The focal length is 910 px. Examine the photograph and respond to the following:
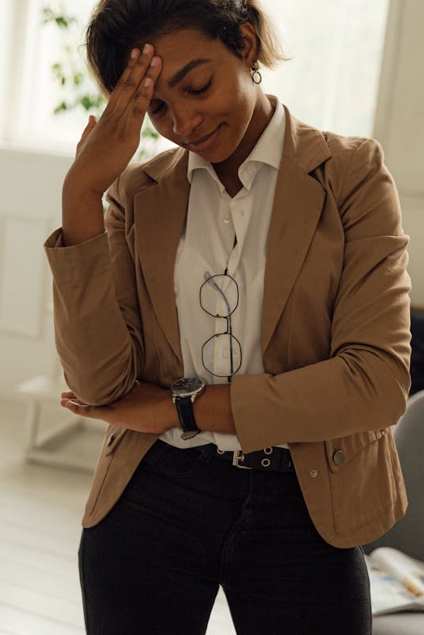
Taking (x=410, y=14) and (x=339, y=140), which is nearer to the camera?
(x=339, y=140)

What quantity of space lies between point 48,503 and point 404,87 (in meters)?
2.13

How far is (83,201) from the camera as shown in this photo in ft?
4.02

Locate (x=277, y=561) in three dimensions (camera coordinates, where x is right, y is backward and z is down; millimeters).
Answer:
(86, -1188, 317)

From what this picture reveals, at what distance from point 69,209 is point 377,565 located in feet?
3.63

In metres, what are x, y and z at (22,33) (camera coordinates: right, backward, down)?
(-0.99, -4.78, -1.49)

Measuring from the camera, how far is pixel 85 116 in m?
4.72

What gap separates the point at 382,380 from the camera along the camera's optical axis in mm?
1200

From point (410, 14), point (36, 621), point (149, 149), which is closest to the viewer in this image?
point (36, 621)

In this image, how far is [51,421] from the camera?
448 cm

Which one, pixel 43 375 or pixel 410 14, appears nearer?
pixel 410 14

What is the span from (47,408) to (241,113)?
355 cm

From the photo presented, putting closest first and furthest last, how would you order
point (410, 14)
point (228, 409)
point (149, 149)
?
point (228, 409)
point (410, 14)
point (149, 149)

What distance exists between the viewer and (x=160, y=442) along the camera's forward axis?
50.5 inches

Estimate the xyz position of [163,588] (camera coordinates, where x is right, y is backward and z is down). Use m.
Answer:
(-0.06, -1.23, 0.36)

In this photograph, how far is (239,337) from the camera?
125 cm

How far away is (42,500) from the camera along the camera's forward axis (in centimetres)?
347

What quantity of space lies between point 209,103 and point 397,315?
377 mm

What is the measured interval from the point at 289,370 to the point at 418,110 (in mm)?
2639

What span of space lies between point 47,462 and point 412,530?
7.06 feet

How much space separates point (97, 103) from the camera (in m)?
4.00

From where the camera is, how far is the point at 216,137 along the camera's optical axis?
48.6 inches
